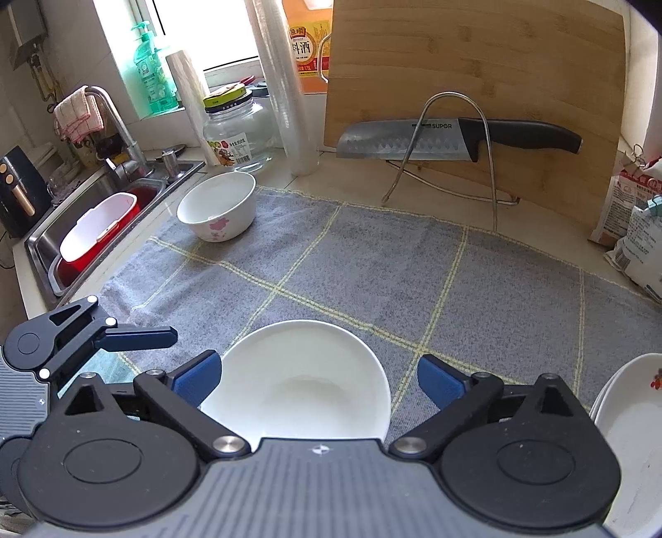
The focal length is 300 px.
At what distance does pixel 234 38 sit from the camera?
1.725 feet

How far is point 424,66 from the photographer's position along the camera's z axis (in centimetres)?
25.6

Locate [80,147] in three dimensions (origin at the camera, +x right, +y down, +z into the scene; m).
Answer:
(-0.912, -0.514, 0.823)

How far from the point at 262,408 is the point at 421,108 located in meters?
0.320

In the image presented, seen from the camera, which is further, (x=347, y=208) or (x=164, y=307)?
(x=347, y=208)

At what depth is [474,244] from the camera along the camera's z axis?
29.5cm

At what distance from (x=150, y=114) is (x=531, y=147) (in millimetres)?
875

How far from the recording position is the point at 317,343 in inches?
6.46

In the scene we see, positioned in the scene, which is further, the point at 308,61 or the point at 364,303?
the point at 308,61

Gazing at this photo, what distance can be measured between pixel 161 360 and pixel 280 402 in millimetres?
173

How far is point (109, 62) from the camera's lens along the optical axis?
0.524 meters

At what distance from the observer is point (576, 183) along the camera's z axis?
0.211 meters

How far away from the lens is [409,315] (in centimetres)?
26.0

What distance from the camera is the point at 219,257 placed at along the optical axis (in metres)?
0.354

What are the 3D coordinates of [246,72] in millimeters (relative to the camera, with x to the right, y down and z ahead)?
(-162, -466, 552)

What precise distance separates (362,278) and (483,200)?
0.192 meters

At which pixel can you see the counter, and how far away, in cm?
[352, 182], 40.7 cm

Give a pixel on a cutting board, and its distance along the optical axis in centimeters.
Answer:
[476, 70], 22.6 centimeters

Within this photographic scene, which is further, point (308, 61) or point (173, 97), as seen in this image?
point (173, 97)
